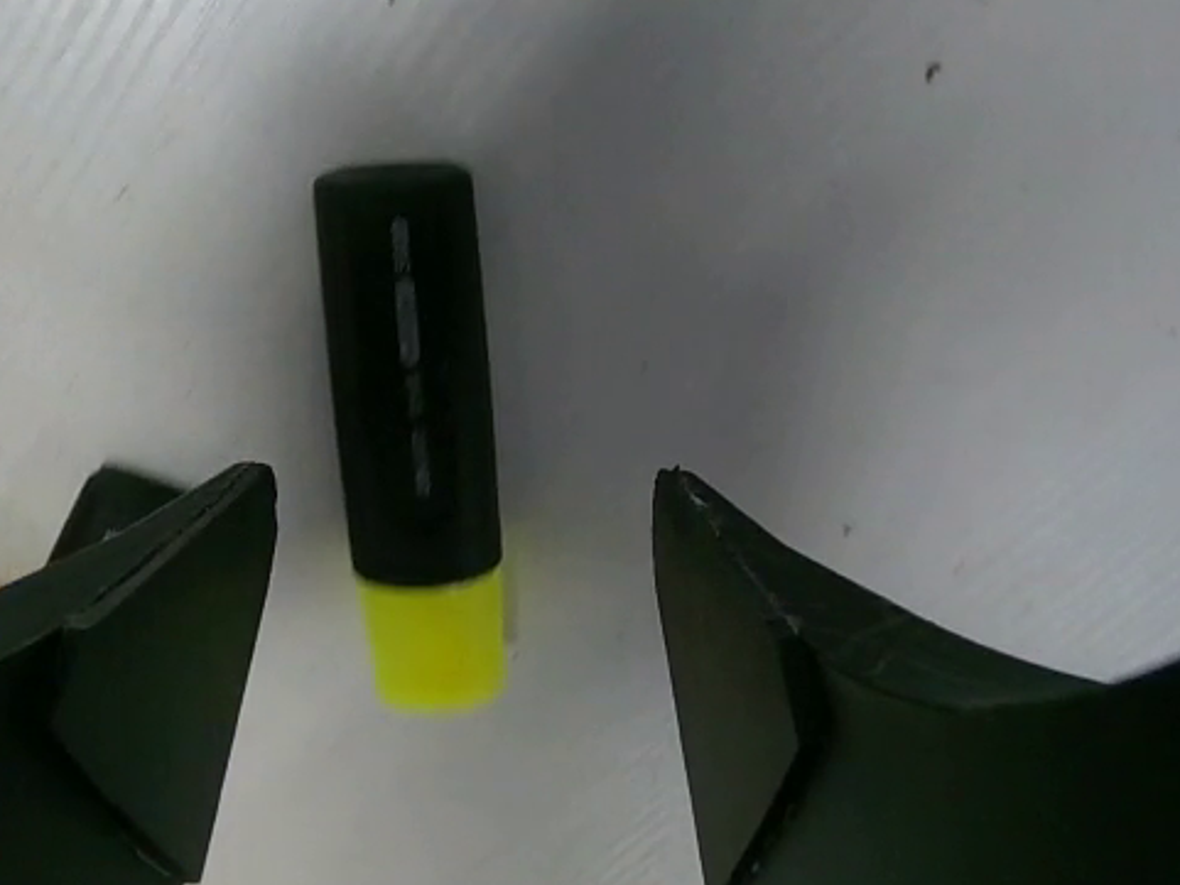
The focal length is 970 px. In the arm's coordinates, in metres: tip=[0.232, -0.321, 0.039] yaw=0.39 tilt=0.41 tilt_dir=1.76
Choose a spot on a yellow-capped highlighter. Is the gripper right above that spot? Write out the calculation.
Yellow-capped highlighter: pixel (396, 224)
Spot straight below the gripper: (456, 446)
Offset right in the picture ≈ -0.008 m
Offset up in the picture ≈ 0.039 m
Picture right, in the arm's axes = (cos(yaw), sin(yaw)) = (cos(0.39), sin(0.39)) = (0.925, 0.380)
Picture up, in the arm's axes = (-sin(yaw), cos(yaw)) = (-0.380, 0.925)
Move = offset right × picture right + offset up × picture up = -0.008 × (0.925, 0.380) + 0.039 × (-0.380, 0.925) = (-0.022, 0.033) m
New position = tip + move = (0.232, -0.321) + (-0.022, 0.033) = (0.210, -0.288) m
Length of the move = √((-0.022)² + 0.033²) = 0.040 m
Lined up (within 0.02 m)? 0.040 ≥ 0.02, so no
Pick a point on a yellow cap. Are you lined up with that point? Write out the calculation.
Yellow cap: pixel (440, 658)
Spot straight below the gripper: (456, 446)
Offset right in the picture ≈ -0.003 m
Offset up in the picture ≈ -0.045 m
Picture right, in the arm's axes = (cos(yaw), sin(yaw)) = (cos(0.39), sin(0.39)) = (0.925, 0.380)
Picture up, in the arm's axes = (-sin(yaw), cos(yaw)) = (-0.380, 0.925)
Move = offset right × picture right + offset up × picture up = -0.003 × (0.925, 0.380) + (-0.045) × (-0.380, 0.925) = (0.014, -0.043) m
New position = tip + move = (0.232, -0.321) + (0.014, -0.043) = (0.246, -0.364) m
Length of the move = √(0.014² + (-0.043)²) = 0.045 m
Lined up (within 0.02 m)? 0.045 ≥ 0.02, so no
